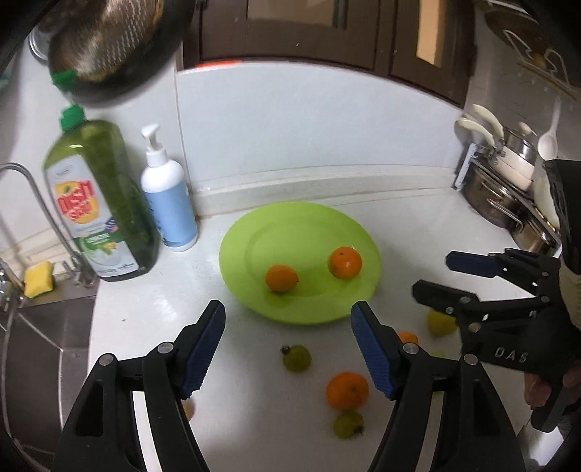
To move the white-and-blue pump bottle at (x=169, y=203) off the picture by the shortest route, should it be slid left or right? Left
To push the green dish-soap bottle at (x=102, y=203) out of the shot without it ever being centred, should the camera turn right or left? Right
